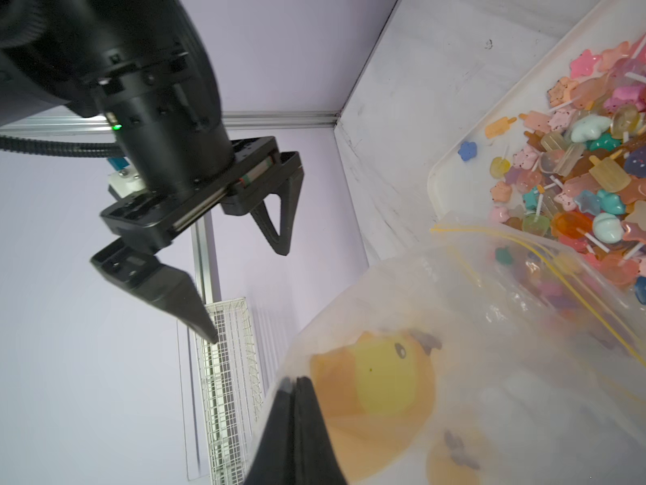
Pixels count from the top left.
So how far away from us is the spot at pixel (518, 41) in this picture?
Approx. 32.2 cm.
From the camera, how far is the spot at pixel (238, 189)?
Approx. 15.1 cm.
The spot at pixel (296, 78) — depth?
Approx. 64.4 cm.
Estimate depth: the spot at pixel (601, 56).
Approx. 26.0 cm.
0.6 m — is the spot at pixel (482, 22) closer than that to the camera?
Yep.
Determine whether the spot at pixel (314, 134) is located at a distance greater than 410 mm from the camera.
Yep.
